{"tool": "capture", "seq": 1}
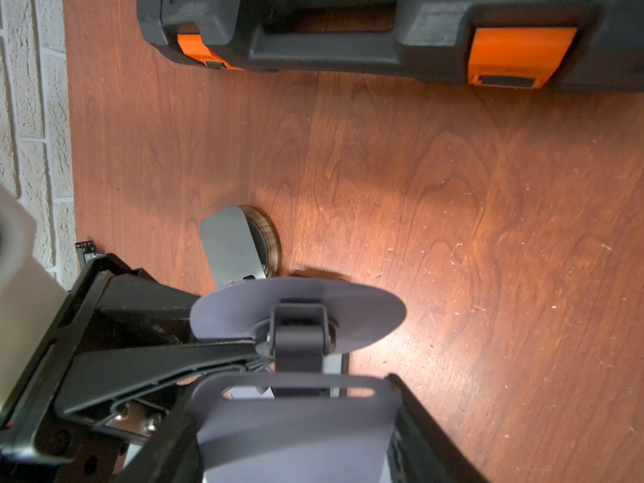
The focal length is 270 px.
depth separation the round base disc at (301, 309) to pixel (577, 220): 8.7 centimeters
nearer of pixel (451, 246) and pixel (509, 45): Pixel (509, 45)
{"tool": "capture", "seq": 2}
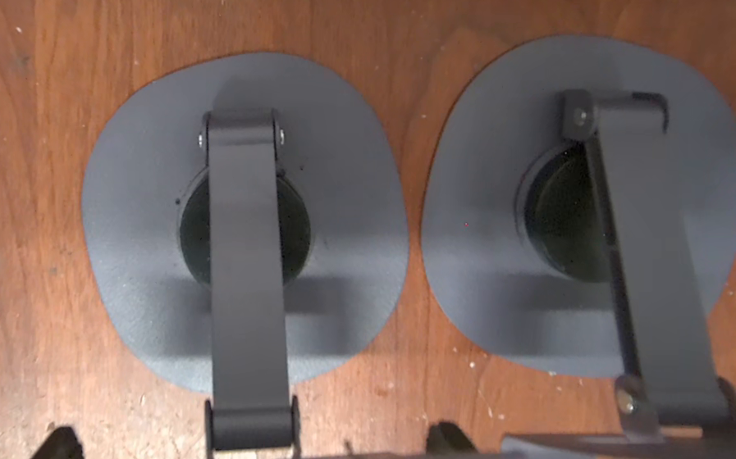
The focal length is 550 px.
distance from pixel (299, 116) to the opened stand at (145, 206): 4.6 centimeters
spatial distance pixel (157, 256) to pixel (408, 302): 6.8 centimeters
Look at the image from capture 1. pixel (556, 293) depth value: 18.7 centimeters
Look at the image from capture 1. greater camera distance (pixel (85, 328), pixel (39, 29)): Pixel (39, 29)
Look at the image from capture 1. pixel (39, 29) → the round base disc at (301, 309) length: 71.7 centimeters
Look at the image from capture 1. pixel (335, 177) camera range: 24.0 centimeters
